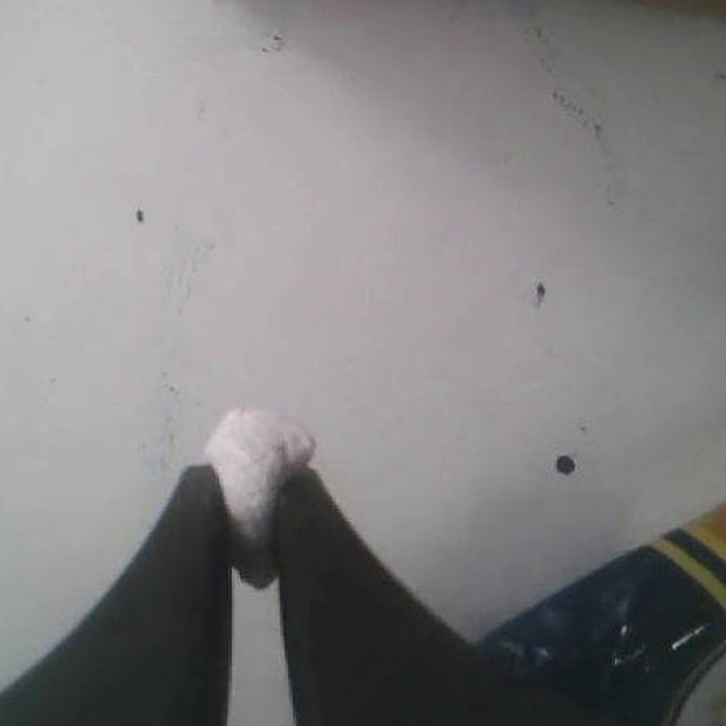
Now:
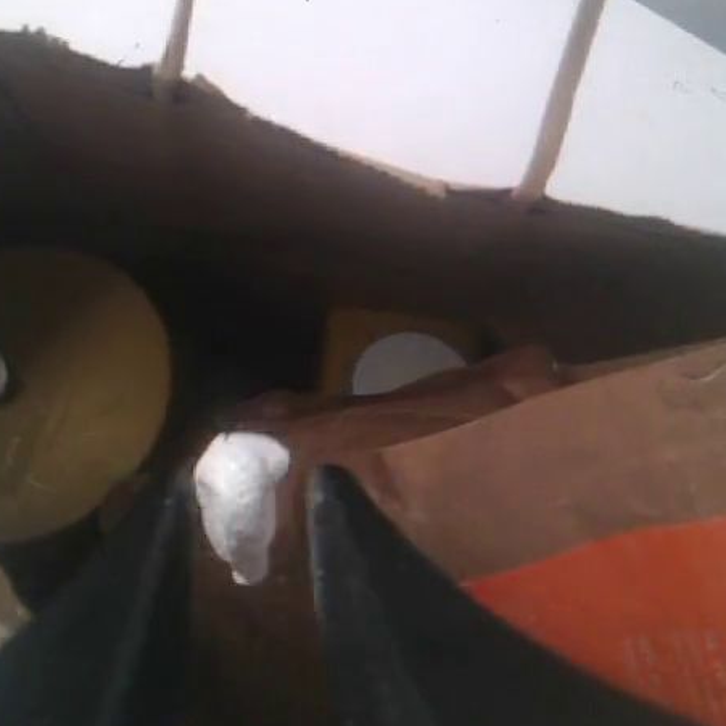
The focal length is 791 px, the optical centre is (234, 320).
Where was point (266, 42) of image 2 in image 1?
out of view
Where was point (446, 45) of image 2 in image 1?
out of view
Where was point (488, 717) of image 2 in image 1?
on the gripper
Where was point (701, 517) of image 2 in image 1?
out of view
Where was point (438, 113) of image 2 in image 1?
out of view
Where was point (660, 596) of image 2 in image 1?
out of view
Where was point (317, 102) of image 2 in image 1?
out of view
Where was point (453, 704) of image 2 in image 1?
on the gripper
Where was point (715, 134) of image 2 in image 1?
out of view
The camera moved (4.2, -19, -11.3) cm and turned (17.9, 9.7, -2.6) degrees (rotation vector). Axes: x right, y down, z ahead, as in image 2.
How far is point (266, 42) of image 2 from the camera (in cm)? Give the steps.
Same point in image 1: out of view, so can't triangulate
Depth by eye ≈ 48.5 cm
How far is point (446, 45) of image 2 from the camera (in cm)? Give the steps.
Same point in image 1: out of view, so can't triangulate
Depth by eye ≈ 48.5 cm
